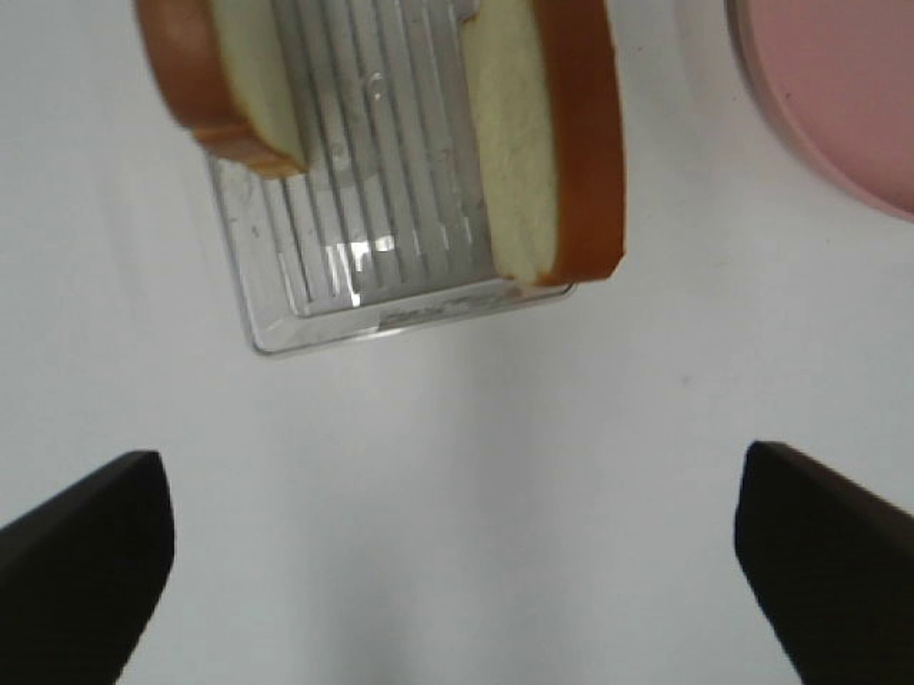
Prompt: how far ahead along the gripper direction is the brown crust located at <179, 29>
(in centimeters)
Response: The brown crust located at <179, 29>: 10.0 centimeters.

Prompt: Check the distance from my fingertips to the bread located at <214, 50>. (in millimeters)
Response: The bread located at <214, 50> is 143 millimeters away.

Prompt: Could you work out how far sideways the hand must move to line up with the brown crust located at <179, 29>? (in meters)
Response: That's 0.071 meters to the left.

